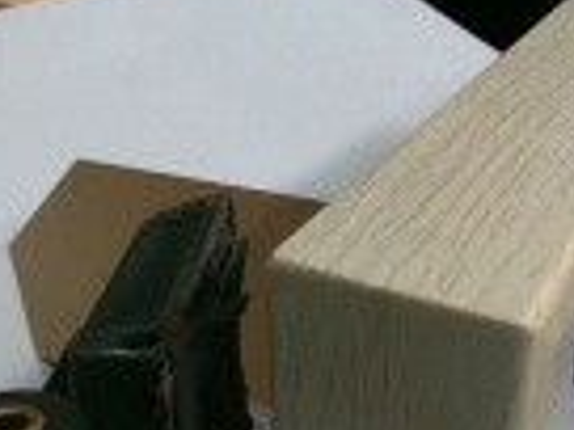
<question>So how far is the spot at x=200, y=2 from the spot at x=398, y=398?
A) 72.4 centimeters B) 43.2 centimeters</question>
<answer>B)</answer>
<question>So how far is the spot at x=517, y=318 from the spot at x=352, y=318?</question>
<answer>1.2 centimeters.</answer>
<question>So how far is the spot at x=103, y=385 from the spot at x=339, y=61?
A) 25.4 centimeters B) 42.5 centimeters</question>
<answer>B)</answer>
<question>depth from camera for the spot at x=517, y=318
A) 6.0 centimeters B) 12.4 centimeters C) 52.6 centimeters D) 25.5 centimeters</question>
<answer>A)</answer>
